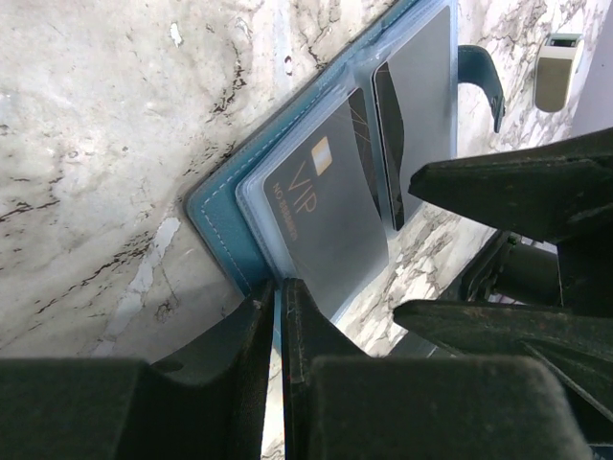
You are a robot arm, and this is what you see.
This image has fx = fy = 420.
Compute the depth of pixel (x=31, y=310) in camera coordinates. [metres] approximately 0.091 metres
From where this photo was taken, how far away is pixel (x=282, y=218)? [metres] approximately 0.135 metres
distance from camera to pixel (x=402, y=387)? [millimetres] approximately 32 millimetres
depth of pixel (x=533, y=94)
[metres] approximately 0.369 metres
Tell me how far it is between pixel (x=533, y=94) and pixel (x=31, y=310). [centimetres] approximately 40.6 centimetres
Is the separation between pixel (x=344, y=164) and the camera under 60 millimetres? no
